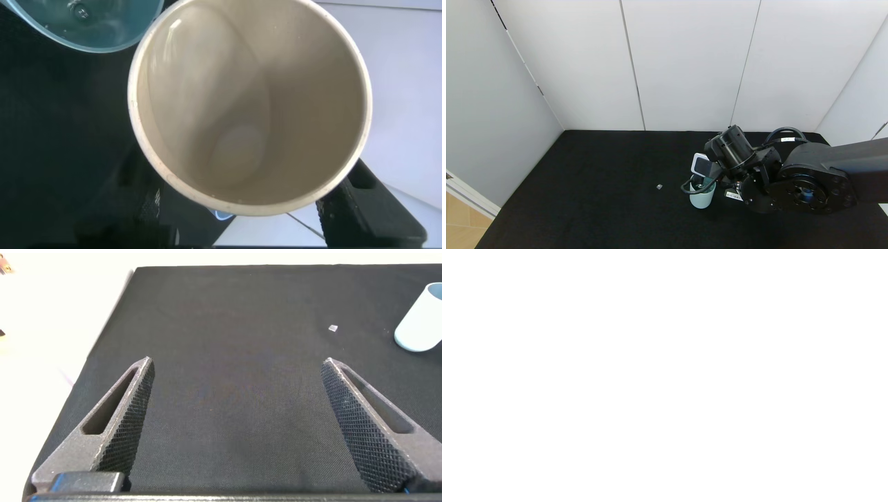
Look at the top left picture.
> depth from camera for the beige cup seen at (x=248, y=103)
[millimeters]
Looks like 129 mm.
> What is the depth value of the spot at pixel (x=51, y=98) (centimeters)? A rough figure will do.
Roughly 19 cm from the viewpoint.
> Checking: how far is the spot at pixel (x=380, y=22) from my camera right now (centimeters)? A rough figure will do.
Around 36 cm.
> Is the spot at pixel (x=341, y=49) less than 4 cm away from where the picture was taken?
no
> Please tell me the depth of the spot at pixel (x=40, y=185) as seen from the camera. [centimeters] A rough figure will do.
Around 21 cm.
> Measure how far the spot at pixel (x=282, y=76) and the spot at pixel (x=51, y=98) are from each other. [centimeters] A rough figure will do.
Approximately 19 cm.
